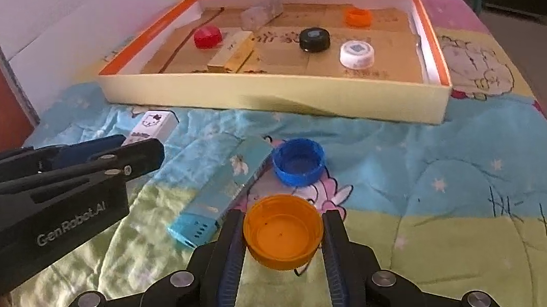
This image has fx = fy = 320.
With equal real widths, which would appear narrower in the image: the blue cap at pixel (298, 161) or the orange cap at pixel (281, 226)?
=> the blue cap
Suppose a person claims the orange cap at pixel (281, 226) is farther from the lens than the blue cap at pixel (298, 161). Is that person wrong or right?
=> wrong
